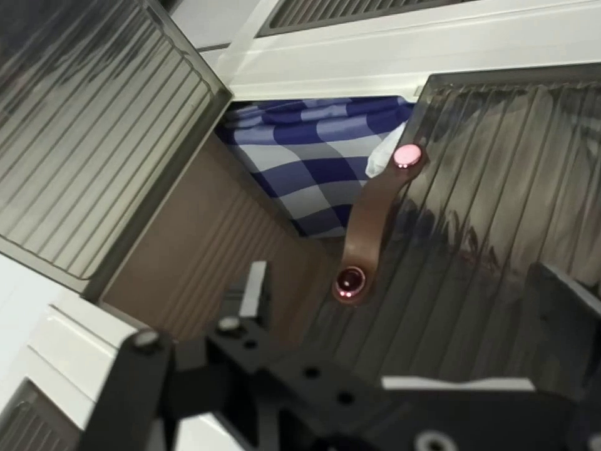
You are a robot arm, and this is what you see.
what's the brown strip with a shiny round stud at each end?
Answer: It looks like a strap-style pull handle.
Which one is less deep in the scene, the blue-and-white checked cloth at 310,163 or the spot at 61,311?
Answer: That would be the spot at 61,311.
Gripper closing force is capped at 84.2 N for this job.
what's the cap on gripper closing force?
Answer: 84.2 N
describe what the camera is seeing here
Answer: A dark gripper is in front of a white-framed unit with smoky ribbed see-through panels, one with a brown strap handle, and a blue-and-white checked cloth shows through an opening.
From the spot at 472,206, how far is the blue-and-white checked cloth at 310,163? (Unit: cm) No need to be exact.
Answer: The distance is about 22 centimetres.
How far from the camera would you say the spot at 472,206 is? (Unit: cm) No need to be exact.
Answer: Estimated at 21 centimetres.
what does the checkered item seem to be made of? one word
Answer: Fabric
